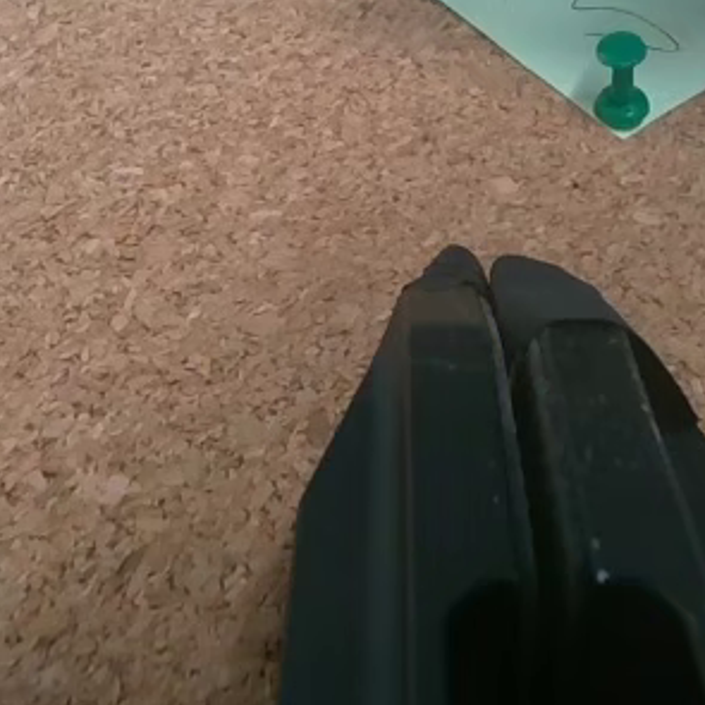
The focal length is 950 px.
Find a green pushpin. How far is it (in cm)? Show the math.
Location: (620, 106)
Edges: (622, 32), (622, 130)
Size in the image = 130 - 32 = 98 px
Physical size ≈ 1.4 cm
Distance from the camera = focal length * physical size / size in the image = 950 * 1.4 / 98 = 13.6 cm
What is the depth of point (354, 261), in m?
0.116
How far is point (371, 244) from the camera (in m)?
0.118
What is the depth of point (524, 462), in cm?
6.5
